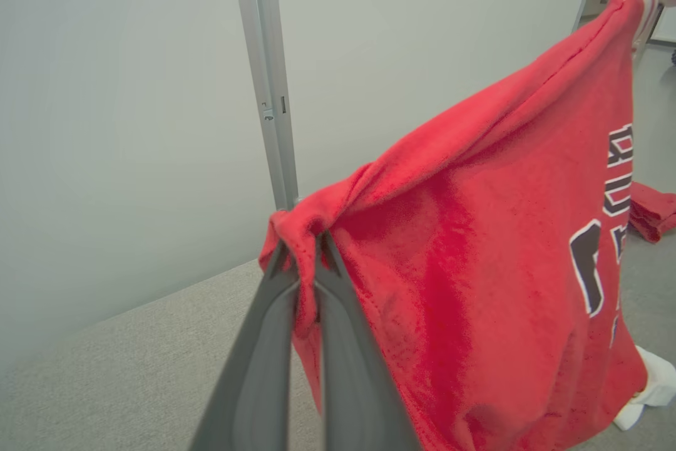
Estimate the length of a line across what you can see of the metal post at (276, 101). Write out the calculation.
True size: about 6.0 cm
Opposite edges: (257, 105), (289, 100)
Size in the image = sqrt((289 - 257)^2 + (105 - 100)^2) = 32 px
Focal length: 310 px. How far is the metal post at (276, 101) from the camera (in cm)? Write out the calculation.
Distance from the camera = focal length * true size / size in the image = 310 * 6.0 / 32 = 58.1 cm
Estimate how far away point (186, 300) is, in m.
0.422
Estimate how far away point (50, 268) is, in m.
0.488
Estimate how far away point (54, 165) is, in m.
0.434
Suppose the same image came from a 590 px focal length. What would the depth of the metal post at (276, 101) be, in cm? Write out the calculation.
Distance from the camera = focal length * true size / size in the image = 590 * 6.0 / 32 = 110.6 cm
